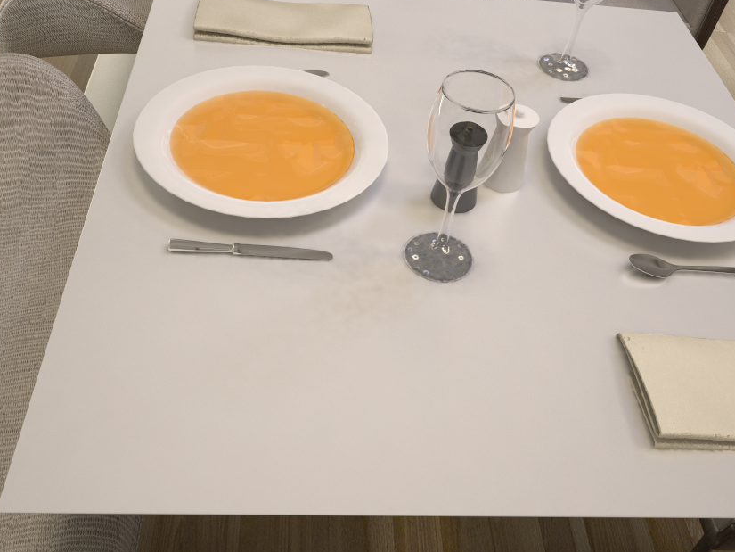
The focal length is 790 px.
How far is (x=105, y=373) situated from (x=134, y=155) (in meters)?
0.34

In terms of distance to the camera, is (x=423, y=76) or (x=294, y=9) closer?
(x=423, y=76)

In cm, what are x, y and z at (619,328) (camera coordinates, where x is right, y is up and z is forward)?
(28, -6, 88)

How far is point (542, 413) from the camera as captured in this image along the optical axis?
0.79 metres

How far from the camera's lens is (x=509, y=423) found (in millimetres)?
776

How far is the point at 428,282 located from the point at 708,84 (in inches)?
27.6

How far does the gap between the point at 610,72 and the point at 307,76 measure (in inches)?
20.1

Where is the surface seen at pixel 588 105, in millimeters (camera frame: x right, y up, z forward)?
(320, 247, 1138)

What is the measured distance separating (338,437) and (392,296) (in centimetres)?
19

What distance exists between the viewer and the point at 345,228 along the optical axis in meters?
0.95

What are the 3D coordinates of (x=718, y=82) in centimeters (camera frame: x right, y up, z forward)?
(58, 32, 129)

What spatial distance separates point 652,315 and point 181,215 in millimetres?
559

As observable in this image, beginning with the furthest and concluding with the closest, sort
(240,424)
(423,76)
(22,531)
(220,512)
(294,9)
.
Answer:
(294,9) → (423,76) → (22,531) → (240,424) → (220,512)

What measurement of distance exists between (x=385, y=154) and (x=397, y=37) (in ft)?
1.20

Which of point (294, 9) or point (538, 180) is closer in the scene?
point (538, 180)

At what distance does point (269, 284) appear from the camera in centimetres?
87

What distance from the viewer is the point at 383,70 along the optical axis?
121cm

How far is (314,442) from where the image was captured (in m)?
0.74

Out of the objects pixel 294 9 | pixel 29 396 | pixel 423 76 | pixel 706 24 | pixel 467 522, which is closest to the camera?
pixel 29 396

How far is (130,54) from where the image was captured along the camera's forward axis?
2488 mm

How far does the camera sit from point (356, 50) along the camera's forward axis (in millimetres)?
1228

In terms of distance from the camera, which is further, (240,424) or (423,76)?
(423,76)

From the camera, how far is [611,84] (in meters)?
1.25
